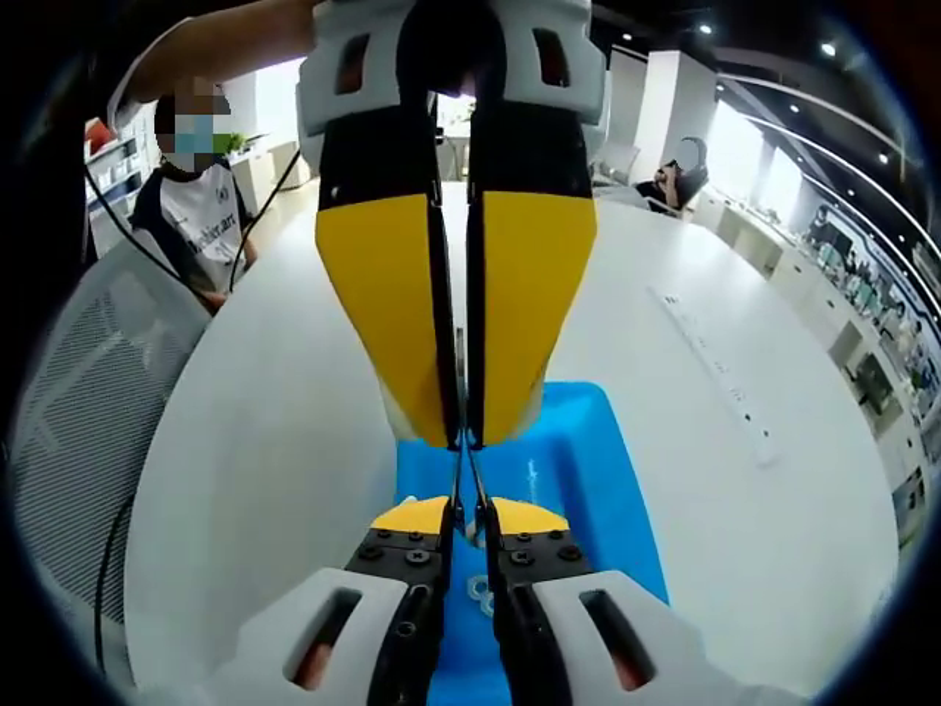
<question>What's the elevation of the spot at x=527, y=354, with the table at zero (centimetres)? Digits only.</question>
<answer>15.0</answer>
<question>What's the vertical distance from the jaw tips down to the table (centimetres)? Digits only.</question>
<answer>5.6</answer>
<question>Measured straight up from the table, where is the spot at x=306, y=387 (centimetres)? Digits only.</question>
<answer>0.0</answer>
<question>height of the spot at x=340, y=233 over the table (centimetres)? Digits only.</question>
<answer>16.7</answer>
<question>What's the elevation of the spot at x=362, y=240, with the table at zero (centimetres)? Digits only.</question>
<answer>16.6</answer>
